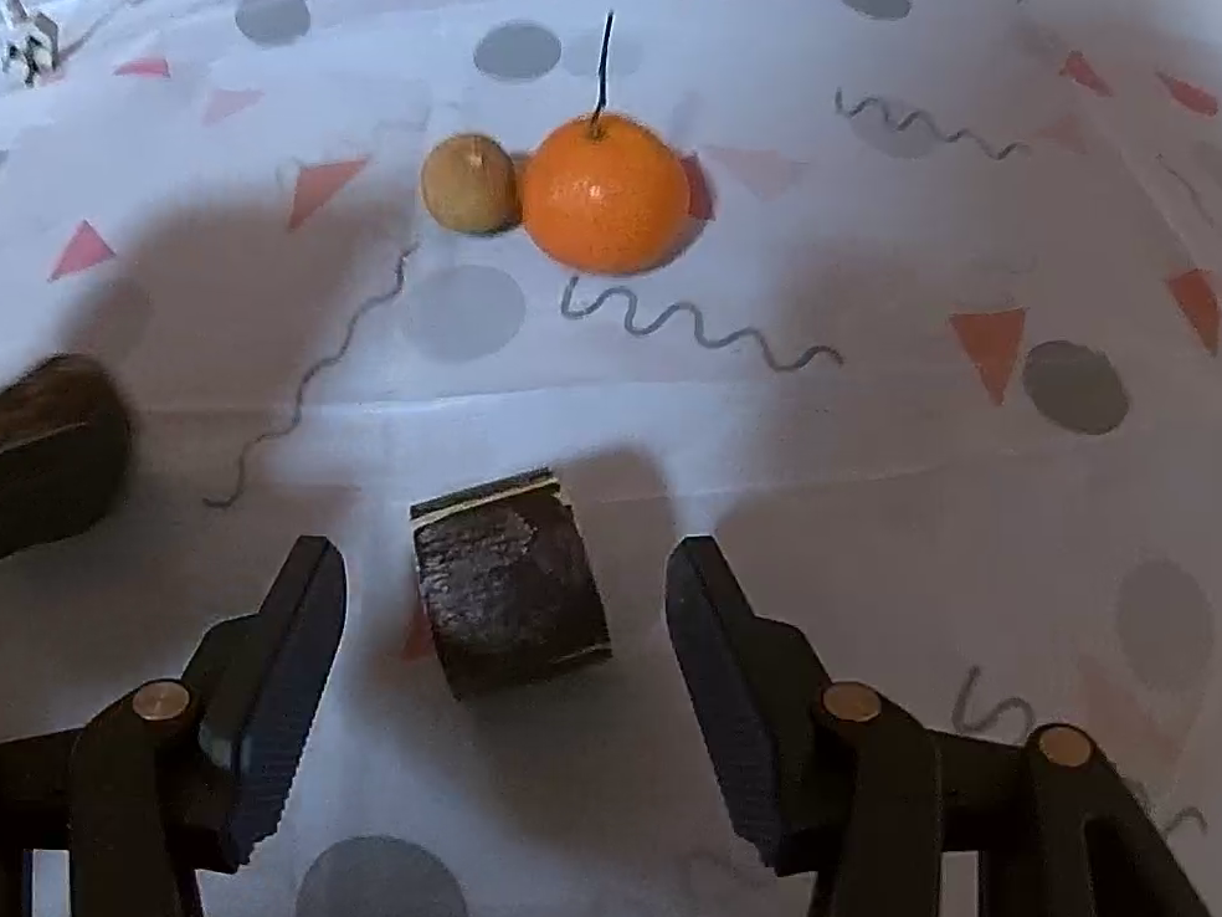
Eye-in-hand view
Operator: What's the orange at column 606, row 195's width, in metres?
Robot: 0.041 m
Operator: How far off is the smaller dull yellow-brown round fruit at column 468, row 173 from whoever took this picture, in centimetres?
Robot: 19.1 cm
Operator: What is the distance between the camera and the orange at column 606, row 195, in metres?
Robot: 0.172 m
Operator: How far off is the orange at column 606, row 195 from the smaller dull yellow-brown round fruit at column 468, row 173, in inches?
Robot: 1.5 in
